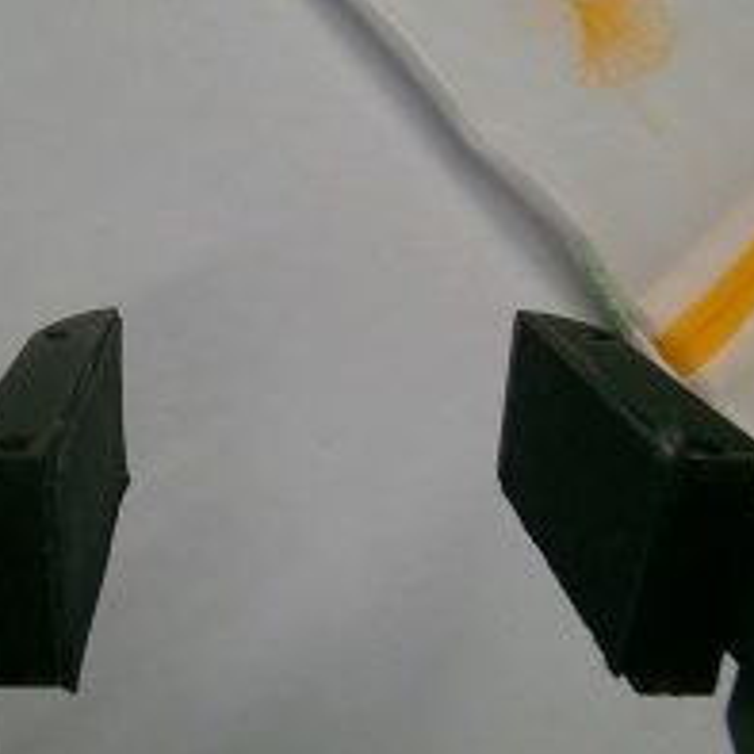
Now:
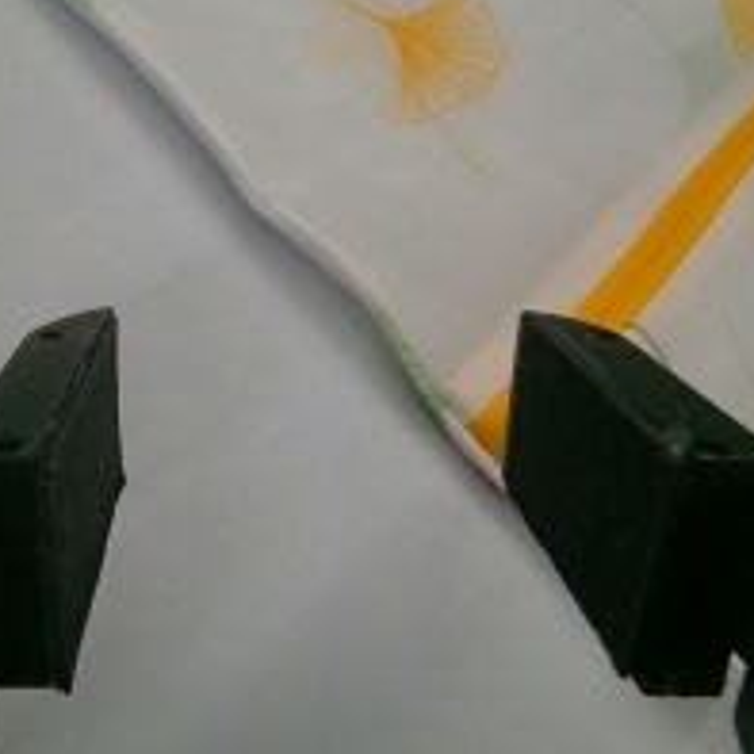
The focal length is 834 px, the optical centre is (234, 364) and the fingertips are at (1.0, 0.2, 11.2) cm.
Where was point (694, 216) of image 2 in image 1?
out of view
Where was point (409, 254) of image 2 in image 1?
[600, 194]
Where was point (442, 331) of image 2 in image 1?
[632, 258]
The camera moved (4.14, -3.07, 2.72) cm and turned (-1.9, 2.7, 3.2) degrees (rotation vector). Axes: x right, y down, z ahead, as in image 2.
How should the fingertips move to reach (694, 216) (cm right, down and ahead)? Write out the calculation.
Match in image 1: out of view, so can't triangulate
Depth: about 21.8 cm
Right of the camera = (x - centre x) * depth / focal length = (694 - 234) * 21.8 / 834 = 12.0 cm
Down from the camera = (y - centre y) * depth / focal length = (216 - 364) * 21.8 / 834 = -3.9 cm
From the fingertips = (right, down, depth) - fingertips = (12.0, -3.9, 21.8) - (1.0, 0.2, 11.2) = (11.0, -4.1, 10.6) cm
If I closed now, would that point be between the fingertips? no
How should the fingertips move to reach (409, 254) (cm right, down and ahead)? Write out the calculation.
Match in image 1: (600, 194)
Lens distortion: small
Corrected for the turn = (600, 194) rotated by (1.9, -2.7, -3.2) degrees = (546, 150)
Shift in x = 546 - 409 = 137 px
Pixels from centre = 546 - 234 = 312 px
Depth = (focal length * move right - pixels from centre * move ahead) / shift = (834 * 4.14 - 312 * 2.72) / 137 = (3452.76 - 848.64) / 137 = 2604.12 / 137 = 19.0 cm
Right of the camera = (x - centre x) * depth / focal length = (409 - 234) * 19.0 / 834 = 4.0 cm
Down from the camera = (y - centre y) * depth / focal length = (254 - 364) * 19.0 / 834 = -2.5 cm
From the fingertips = (right, down, depth) - fingertips = (4.0, -2.5, 19.0) - (1.0, 0.2, 11.2) = (3.0, -2.7, 7.8) cm
If I closed now, would that point be between the fingertips? no
